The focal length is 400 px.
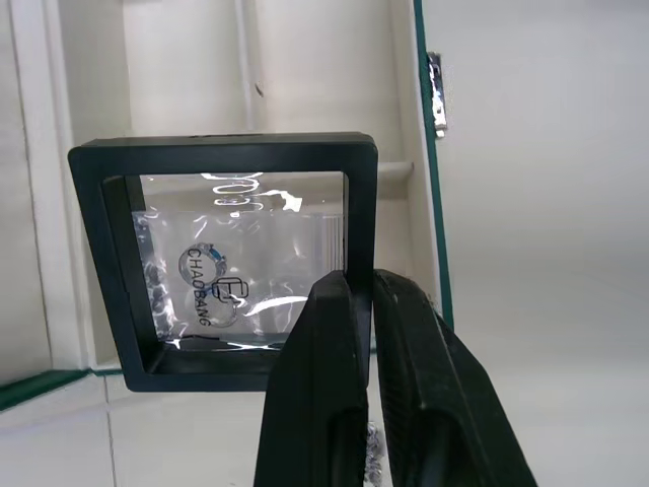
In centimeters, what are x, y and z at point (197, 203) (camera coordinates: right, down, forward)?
(-3.3, -1.0, 10.5)

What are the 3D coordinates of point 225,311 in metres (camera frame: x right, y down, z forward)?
(-0.028, 0.019, 0.112)

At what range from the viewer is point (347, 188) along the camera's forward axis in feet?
0.307

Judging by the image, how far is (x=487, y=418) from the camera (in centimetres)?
5.9

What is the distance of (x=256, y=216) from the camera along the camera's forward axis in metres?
0.106

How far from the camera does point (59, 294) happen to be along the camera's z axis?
0.187 metres

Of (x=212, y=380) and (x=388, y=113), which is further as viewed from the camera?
(x=388, y=113)

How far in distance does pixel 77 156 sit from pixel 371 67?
0.181 meters

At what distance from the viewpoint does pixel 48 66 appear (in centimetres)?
18.9

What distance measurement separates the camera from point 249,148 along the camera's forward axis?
9.1 cm

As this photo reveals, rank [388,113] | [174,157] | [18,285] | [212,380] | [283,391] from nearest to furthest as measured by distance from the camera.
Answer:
[283,391]
[174,157]
[212,380]
[18,285]
[388,113]

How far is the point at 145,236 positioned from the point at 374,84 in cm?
16.9

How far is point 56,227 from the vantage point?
188 mm

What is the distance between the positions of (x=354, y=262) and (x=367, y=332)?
21mm

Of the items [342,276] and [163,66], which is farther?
[163,66]

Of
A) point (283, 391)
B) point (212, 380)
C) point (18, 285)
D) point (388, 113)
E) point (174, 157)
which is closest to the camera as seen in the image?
point (283, 391)

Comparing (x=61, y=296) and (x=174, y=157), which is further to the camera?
(x=61, y=296)

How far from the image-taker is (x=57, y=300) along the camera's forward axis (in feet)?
0.609

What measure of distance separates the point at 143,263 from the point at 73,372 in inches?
4.52

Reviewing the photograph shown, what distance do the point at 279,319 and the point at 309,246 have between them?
2.3 cm

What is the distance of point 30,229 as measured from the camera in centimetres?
17.8

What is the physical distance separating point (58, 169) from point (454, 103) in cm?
21.0

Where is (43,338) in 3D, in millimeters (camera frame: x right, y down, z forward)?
(-126, 43, 178)
